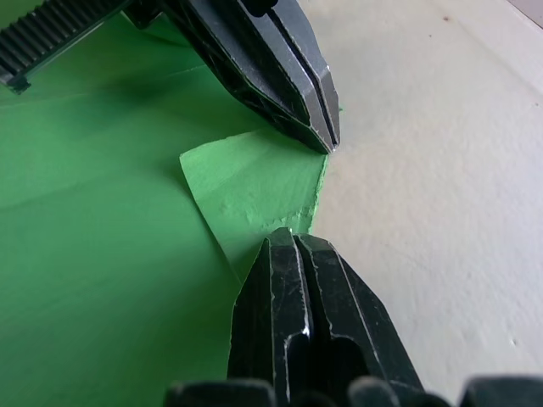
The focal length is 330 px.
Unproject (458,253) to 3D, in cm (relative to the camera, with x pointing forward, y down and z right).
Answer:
(11.0, 1.8, 6.3)

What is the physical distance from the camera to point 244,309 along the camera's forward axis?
0.068 meters

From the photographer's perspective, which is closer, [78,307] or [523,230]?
[78,307]

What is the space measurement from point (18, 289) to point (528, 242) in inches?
6.40

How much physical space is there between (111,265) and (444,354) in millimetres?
99

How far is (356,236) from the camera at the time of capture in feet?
0.367

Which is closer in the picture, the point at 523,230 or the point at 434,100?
the point at 523,230

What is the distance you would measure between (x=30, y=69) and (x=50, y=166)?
1.24 inches

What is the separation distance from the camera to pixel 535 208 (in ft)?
0.406

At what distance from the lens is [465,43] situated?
17.0 centimetres

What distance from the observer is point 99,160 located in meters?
0.113

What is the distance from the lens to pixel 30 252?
95mm

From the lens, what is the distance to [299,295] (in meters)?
0.067

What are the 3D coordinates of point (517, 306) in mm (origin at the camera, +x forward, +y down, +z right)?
(103, 33, 78)

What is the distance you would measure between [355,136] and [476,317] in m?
0.075

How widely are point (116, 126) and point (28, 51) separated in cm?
3.4

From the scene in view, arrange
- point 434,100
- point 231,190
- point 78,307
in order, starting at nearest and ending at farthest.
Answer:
point 78,307, point 231,190, point 434,100

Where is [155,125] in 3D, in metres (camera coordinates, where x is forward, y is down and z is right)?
(0.123, -0.028, -0.043)

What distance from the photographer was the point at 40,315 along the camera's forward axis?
0.088 meters

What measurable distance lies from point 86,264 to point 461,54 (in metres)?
0.189

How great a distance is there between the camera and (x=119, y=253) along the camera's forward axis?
100 millimetres

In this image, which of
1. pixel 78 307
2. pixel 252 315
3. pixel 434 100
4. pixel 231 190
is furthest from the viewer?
pixel 434 100

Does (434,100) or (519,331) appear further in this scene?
(434,100)
